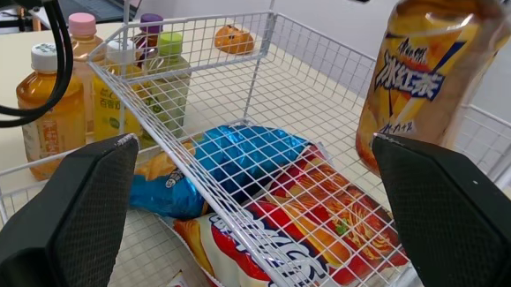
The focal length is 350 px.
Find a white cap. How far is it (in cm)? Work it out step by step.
Location: (43, 53)
Opposite edges: (44, 43), (44, 71)
Size in the image = 71 - 43 = 28 px
Physical size ~ 2.7 cm
Depth = focal length * physical size / size in the image = 350 * 2.7 / 28 = 33.8 cm
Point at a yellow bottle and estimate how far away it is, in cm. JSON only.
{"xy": [103, 120], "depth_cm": 38.9}
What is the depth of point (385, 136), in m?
0.10
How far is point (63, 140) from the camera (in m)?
0.36
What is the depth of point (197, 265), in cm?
32.5
